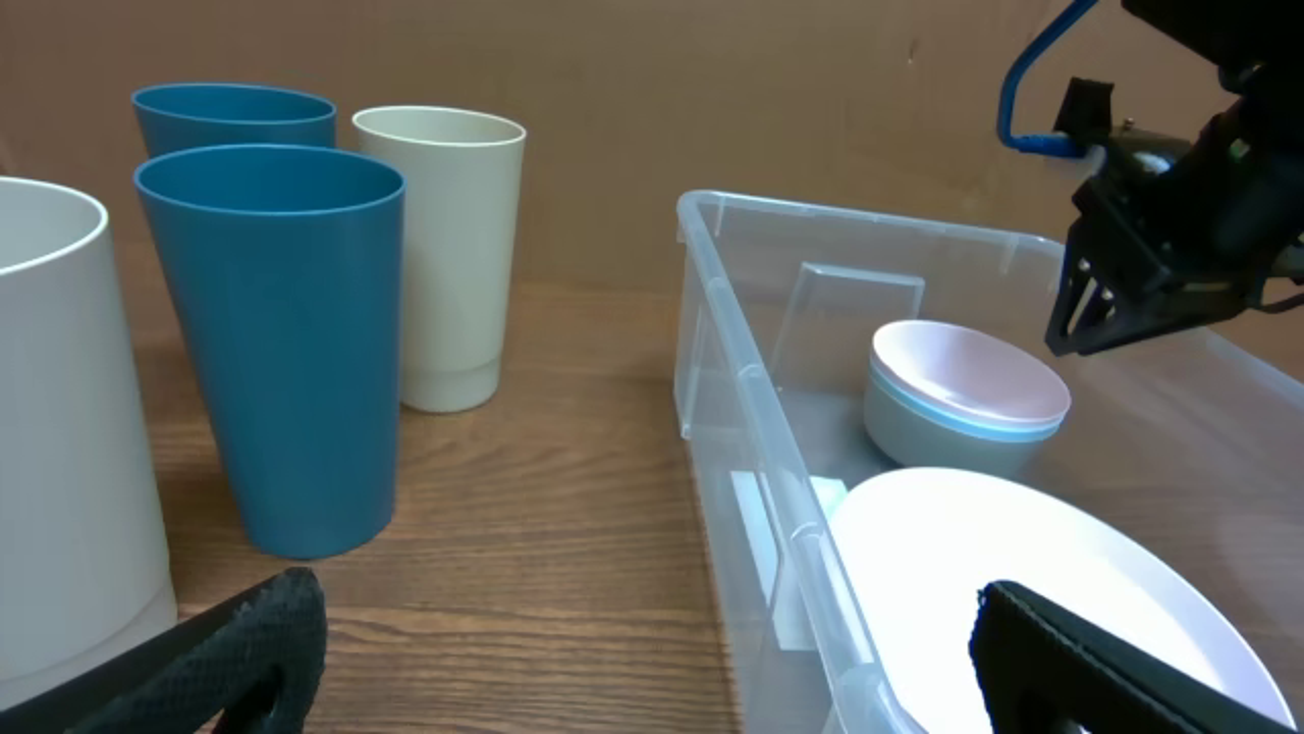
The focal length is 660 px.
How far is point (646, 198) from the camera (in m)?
0.58
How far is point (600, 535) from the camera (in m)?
0.34
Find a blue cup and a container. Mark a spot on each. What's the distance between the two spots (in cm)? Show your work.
Blue cup: at (274, 215), depth ≈ 21.3 cm
Container: at (807, 274), depth ≈ 45.8 cm
Difference across the image ≈ 23.0 cm
Depth difference = 45.8 − 21.3 = 24.5 cm
Distance = √(difference across the image² + depth difference²) = √(23.0² + 24.5²) = 33.6 cm
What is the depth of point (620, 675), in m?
0.27
